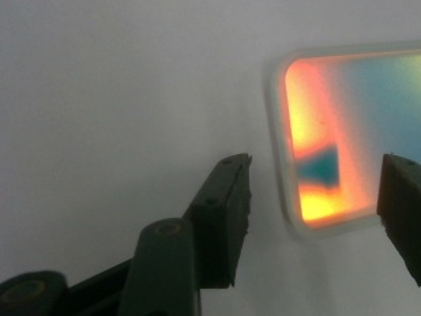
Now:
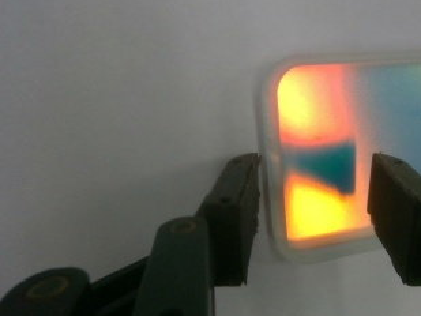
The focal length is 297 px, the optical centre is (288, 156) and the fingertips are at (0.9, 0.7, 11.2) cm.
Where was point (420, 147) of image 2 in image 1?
[412, 129]
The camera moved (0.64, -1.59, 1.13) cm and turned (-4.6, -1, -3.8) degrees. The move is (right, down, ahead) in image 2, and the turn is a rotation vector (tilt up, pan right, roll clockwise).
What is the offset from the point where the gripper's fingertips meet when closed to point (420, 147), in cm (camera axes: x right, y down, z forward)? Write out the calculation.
Match in image 1: (412, 129)
Lens distortion: small
Without the rotation = (412, 129) rotated by (4.6, 1, 3.8) degrees = (422, 113)
Disparity in y = 113 − 147 = -34 px
Pixels from centre = 113 − 156 = -43 px
Depth = (focal length × move down − pixels from centre × move ahead) ÷ disparity = (297 × (-1.59) − (-43) × 1.13) ÷ (-34) = (-472.23 − (-48.59)) ÷ (-34) = -423.64 ÷ (-34) = 12.5 cm
Right of the camera = (x − centre x) × depth ÷ focal length = (420 − 288) × 12.5 ÷ 297 = 5.6 cm
Down from the camera = (y − centre y) × depth ÷ focal length = (147 − 156) × 12.5 ÷ 297 = -0.4 cm
Offset = (right, down, depth) − fingertips = (5.6, -0.4, 12.5) − (0.9, 0.7, 11.2) = (4.7, -1.1, 1.3) cm
If I closed now, would that point be between the fingertips? maybe
